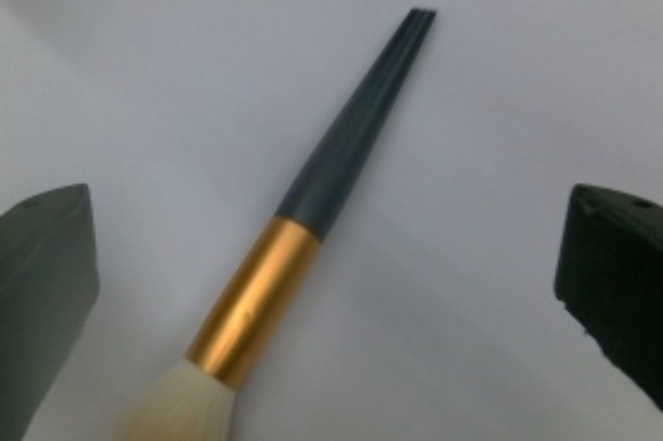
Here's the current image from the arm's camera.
> Whats the length of the copper ferrule at [249, 311]
Measure in centimeters. Roughly is fine. Digits only.
4
